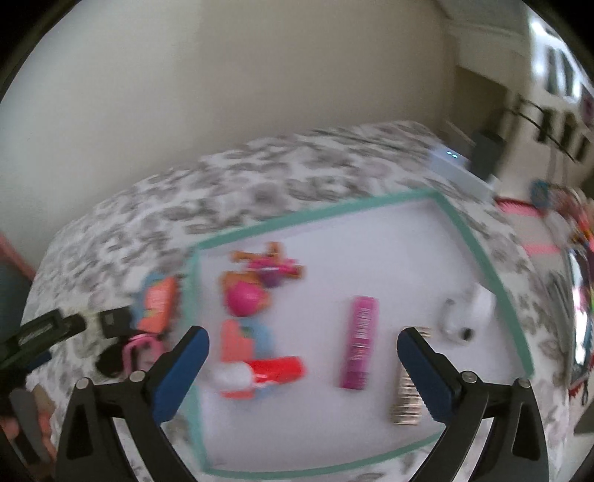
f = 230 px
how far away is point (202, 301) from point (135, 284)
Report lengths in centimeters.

They're about 10.5 cm apart.

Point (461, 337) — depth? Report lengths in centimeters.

I'd estimate 13.5 cm.

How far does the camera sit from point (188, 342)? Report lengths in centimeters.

Around 8.4 cm.

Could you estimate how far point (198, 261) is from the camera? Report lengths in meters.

Approximately 0.237 m.

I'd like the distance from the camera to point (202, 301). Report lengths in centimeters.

It's about 22.4 cm away.

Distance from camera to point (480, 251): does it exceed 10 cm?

Yes.

